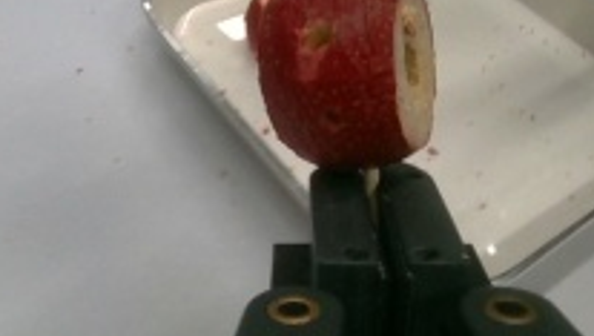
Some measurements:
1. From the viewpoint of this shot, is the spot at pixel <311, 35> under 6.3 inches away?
Yep.
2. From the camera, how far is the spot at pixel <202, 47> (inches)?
8.2
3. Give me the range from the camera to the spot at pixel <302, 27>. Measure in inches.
3.2
